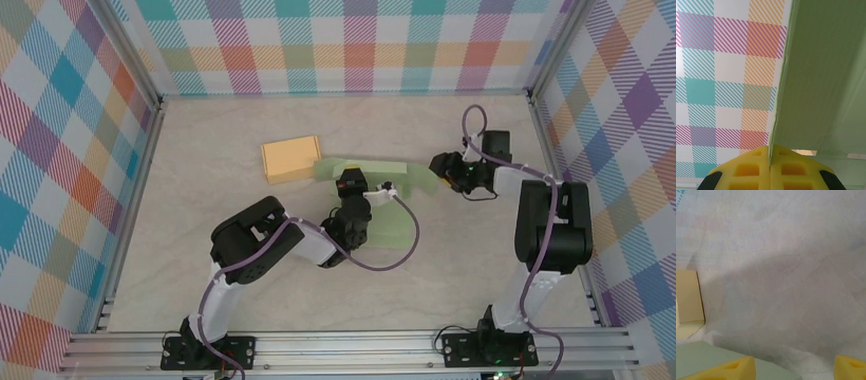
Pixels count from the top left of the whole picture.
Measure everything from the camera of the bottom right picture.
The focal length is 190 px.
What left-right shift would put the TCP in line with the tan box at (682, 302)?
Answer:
left: 19.4 cm
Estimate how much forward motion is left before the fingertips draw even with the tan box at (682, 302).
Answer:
roughly 21.8 cm
